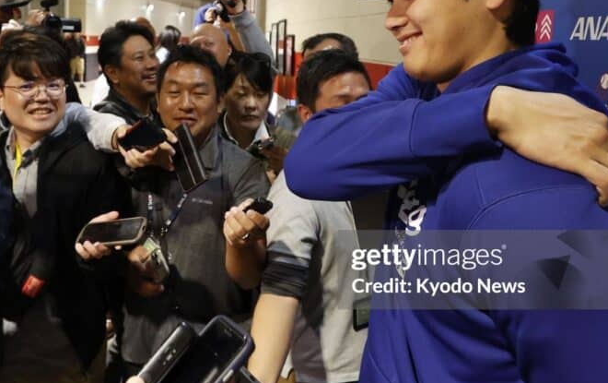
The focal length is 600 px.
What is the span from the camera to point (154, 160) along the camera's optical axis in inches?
67.3

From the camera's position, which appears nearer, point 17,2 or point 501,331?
point 501,331

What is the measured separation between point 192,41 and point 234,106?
146cm

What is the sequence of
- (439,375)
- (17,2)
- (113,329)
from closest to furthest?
(439,375)
(17,2)
(113,329)

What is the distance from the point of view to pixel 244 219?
1326 millimetres

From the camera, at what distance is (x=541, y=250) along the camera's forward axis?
0.77 meters

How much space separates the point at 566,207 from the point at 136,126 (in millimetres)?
1240

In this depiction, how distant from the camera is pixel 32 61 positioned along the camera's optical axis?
1775 millimetres

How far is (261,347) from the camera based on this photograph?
131 cm

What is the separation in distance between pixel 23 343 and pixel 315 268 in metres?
0.91

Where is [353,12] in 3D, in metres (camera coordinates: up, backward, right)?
(0.99, -3.36, 0.27)

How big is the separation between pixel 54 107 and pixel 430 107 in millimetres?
1362

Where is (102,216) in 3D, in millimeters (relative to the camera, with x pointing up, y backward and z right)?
(-67, -1571, -541)

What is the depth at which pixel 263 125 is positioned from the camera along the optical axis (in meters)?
2.98

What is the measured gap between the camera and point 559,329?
0.76 meters

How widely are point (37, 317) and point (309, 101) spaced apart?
1093 mm

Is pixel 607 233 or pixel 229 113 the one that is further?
pixel 229 113

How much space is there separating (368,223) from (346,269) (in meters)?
0.23

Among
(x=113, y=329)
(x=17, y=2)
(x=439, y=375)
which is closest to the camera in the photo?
(x=439, y=375)

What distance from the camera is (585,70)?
132 cm

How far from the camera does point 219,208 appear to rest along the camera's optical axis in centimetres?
177

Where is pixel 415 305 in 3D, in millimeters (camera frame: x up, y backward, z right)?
(-166, -925, 158)

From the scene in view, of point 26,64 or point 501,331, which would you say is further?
point 26,64
